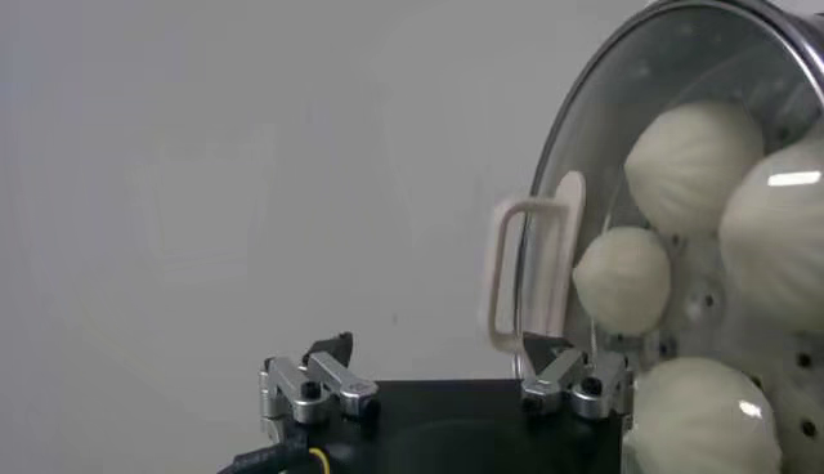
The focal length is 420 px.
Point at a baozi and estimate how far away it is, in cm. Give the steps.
Location: (622, 282)
Edge pixels: (621, 227), (621, 334)
Apparent size = 334 - 227 = 107 px
Actual size: about 7.6 cm
Depth = focal length * actual size / apparent size = 420 * 7.6 / 107 = 29.8 cm
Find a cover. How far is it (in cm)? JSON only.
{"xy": [604, 142], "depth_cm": 32.4}
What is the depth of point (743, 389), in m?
0.205
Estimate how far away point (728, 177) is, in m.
0.220
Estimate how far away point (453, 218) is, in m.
0.528
